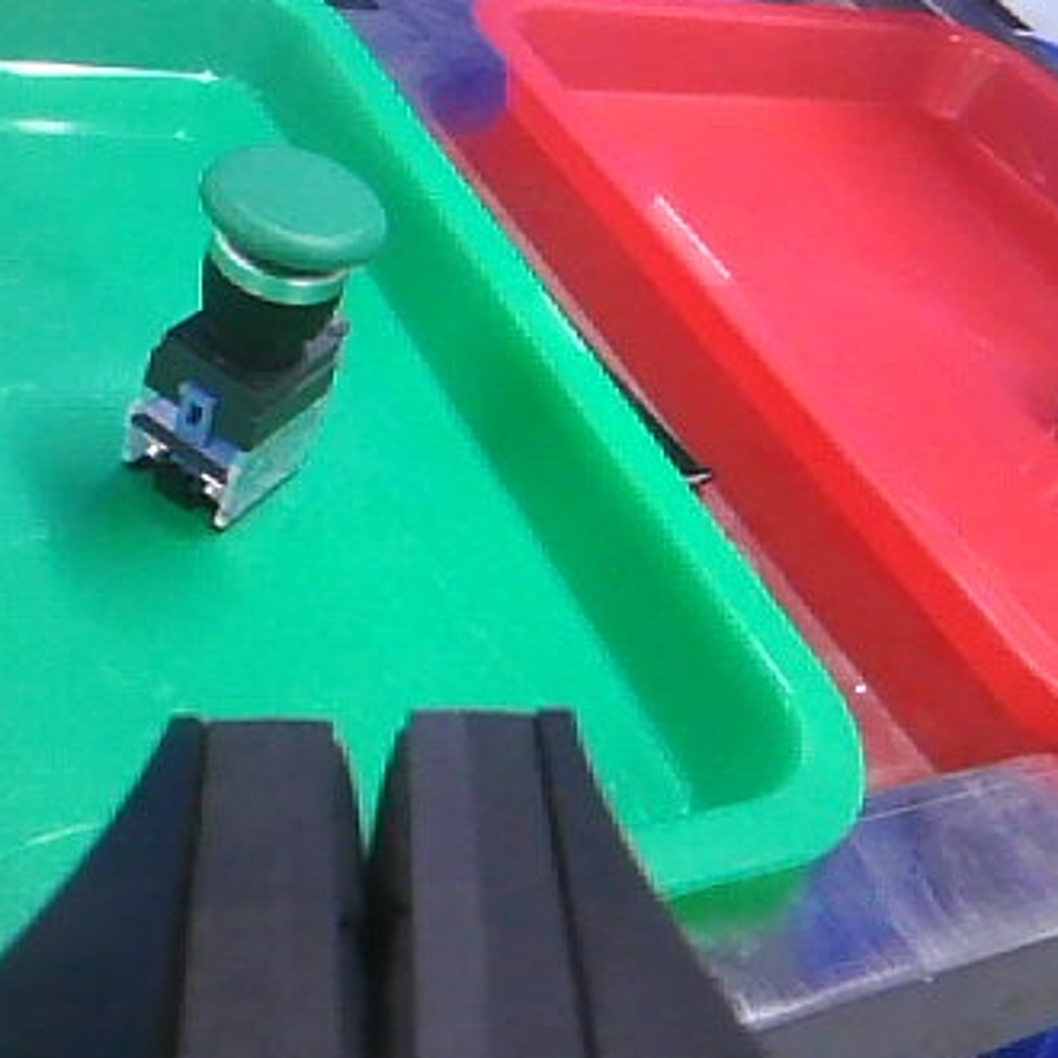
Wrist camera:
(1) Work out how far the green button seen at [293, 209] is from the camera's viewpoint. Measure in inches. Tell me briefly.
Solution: Measured from the camera, the green button seen at [293, 209] is 12in away.
